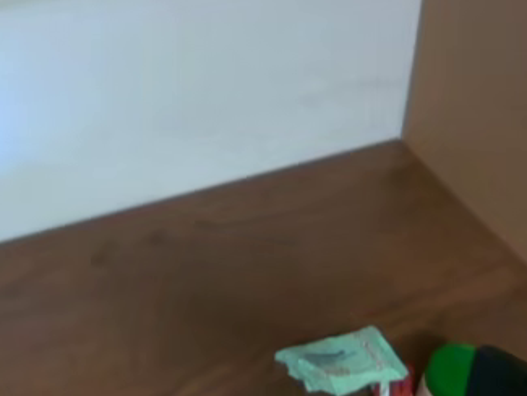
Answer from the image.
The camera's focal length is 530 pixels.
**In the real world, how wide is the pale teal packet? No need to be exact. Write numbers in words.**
seventy millimetres

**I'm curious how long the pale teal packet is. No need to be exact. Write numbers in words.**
one hundred eighteen millimetres

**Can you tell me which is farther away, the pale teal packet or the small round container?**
the pale teal packet

